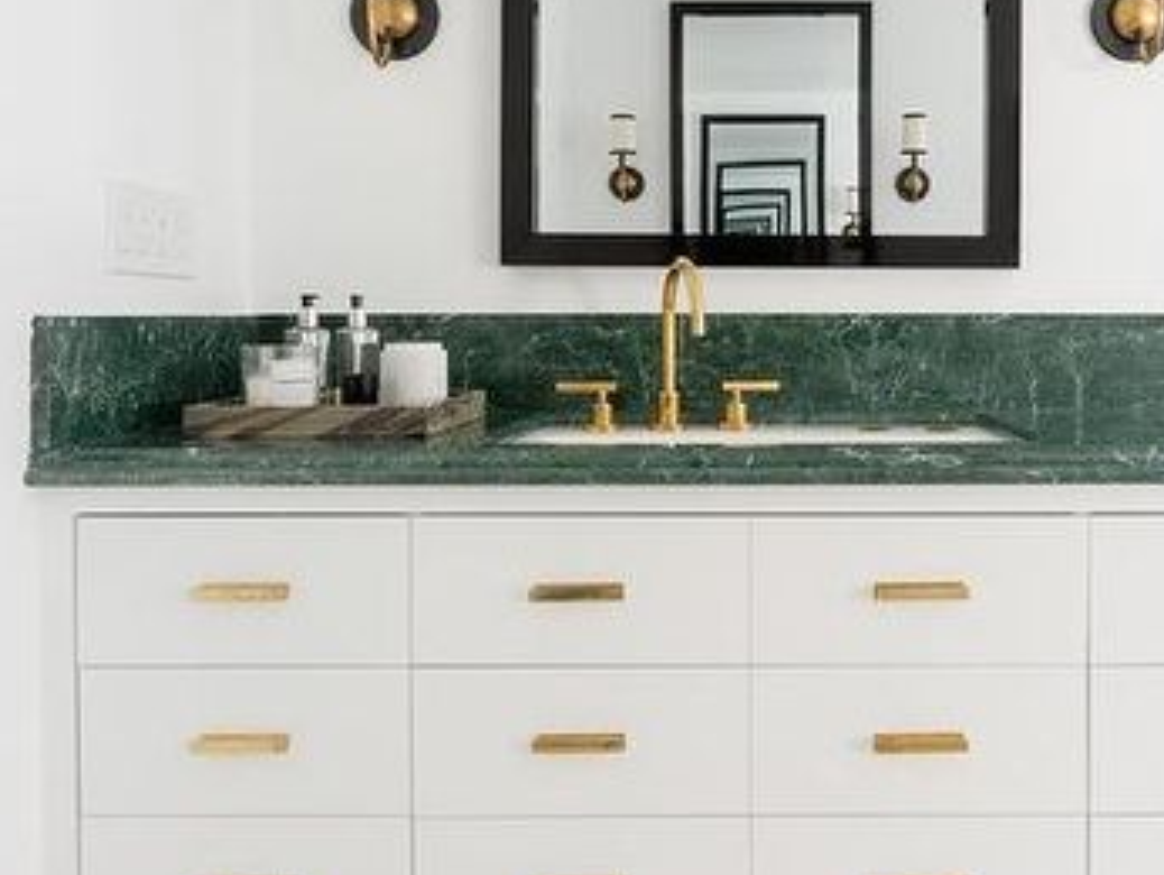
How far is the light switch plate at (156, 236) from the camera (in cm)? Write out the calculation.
Endpoints: (151, 185), (151, 278)
True size ≈ 13.6 cm
Size in pixels = 278 − 185 = 93 px
Focal length ≈ 1220 px
Depth = focal length × true size ÷ size in pixels = 1220 × 13.6 ÷ 93 = 178.4 cm
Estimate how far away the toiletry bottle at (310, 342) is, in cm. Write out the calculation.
Endpoints: (298, 298), (324, 397)
True size ≈ 15.5 cm
Size in pixels = √((324 − 298)² + (397 − 298)²) = 102 px
Depth = focal length × true size ÷ size in pixels = 1220 × 15.5 ÷ 102 = 185.4 cm
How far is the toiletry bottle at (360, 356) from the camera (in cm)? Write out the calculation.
Endpoints: (357, 294), (357, 404)
True size ≈ 17.2 cm
Size in pixels = 404 − 294 = 110 px
Depth = focal length × true size ÷ size in pixels = 1220 × 17.2 ÷ 110 = 190.8 cm
